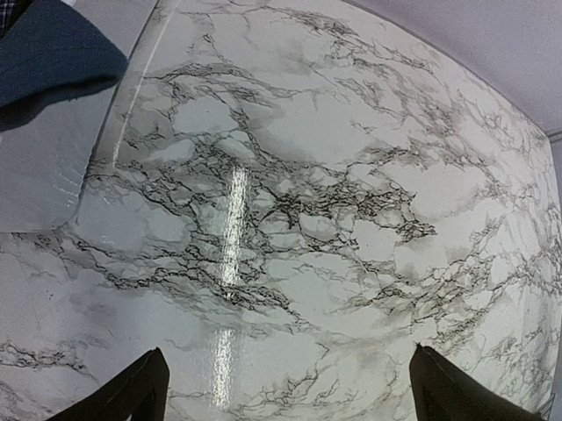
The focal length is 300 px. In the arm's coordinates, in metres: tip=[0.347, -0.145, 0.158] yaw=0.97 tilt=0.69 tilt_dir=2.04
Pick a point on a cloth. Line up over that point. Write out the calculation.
Cloth: at (57, 57)
Spot straight below the gripper: (221, 308)
Offset right in the picture: about -0.075 m
Offset up in the picture: about 0.089 m
Picture right, in the arm's axes = (cos(yaw), sin(yaw)) = (cos(0.97), sin(0.97)) = (0.565, 0.825)
Picture up, in the arm's axes = (-sin(yaw), cos(yaw)) = (-0.825, 0.565)
Move = offset right * picture right + offset up * picture up = -0.075 * (0.565, 0.825) + 0.089 * (-0.825, 0.565) = (-0.116, -0.012) m
New position = tip + move = (0.347, -0.145) + (-0.116, -0.012) = (0.231, -0.157) m
Length of the move = sqrt((-0.116)^2 + (-0.012)^2) = 0.117 m
Lined up already (within 0.02 m)? 0.117 >= 0.02, so no
